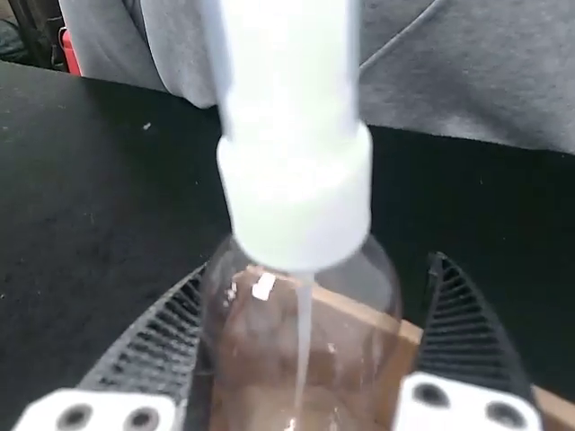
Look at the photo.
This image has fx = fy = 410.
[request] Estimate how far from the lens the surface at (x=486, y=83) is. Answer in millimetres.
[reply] About 226 mm.
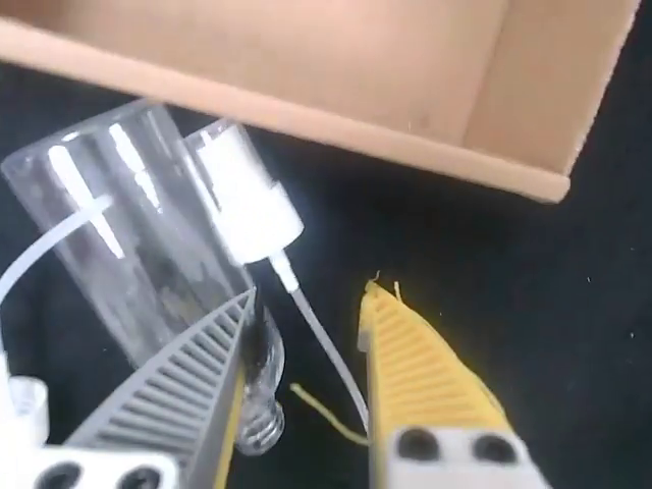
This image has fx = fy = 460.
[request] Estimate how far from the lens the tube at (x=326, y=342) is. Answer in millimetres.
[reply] About 179 mm.
